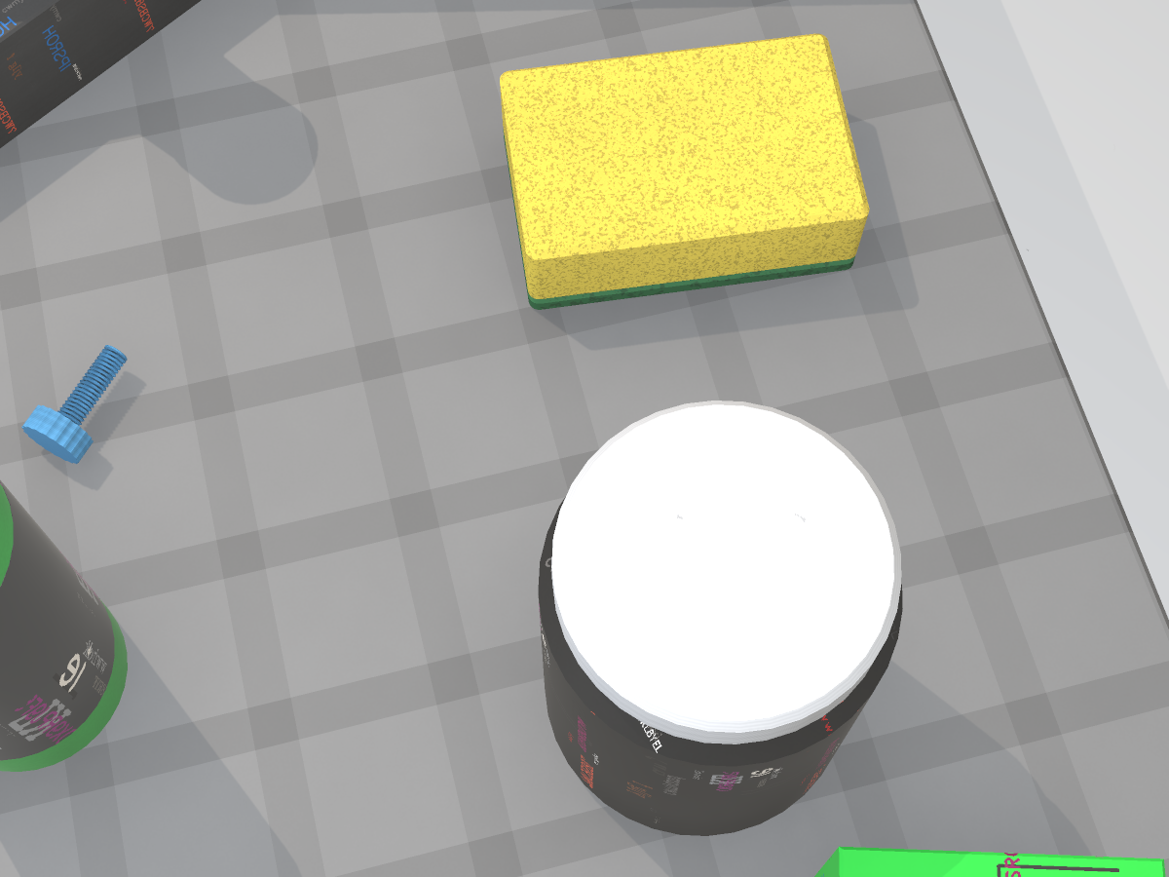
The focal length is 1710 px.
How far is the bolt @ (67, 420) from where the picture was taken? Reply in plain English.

It's 49.7 cm away.

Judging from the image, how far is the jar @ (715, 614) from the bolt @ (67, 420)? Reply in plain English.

Around 22.1 cm.

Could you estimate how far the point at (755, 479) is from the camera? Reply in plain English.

I'd estimate 38.8 cm.

